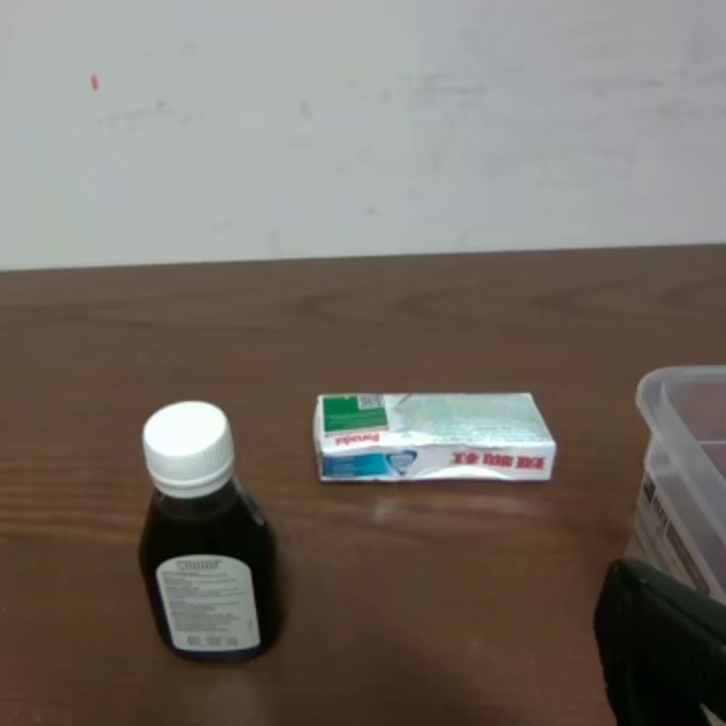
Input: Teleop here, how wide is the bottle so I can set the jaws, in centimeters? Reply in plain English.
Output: About 4.7 centimetres, judging by the image.
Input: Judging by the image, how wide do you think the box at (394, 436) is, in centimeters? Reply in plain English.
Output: 4.7 centimetres
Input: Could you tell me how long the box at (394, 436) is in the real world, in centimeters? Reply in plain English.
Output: 11.9 centimetres.
